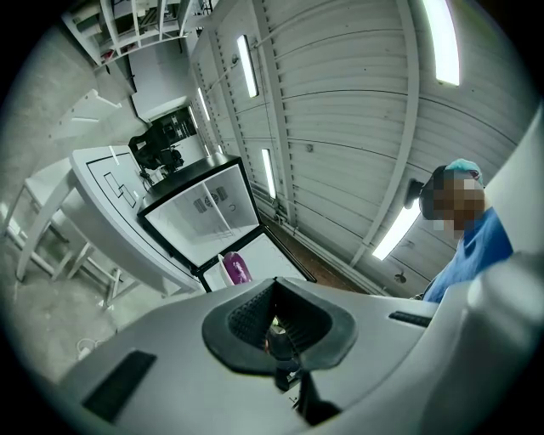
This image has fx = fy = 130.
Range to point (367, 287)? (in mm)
2090mm
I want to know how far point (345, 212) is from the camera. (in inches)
84.8in
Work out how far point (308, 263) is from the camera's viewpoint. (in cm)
296.8cm
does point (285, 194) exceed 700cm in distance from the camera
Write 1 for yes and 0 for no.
0
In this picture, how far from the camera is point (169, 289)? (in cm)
52.8cm
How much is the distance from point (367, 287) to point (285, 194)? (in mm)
2783mm
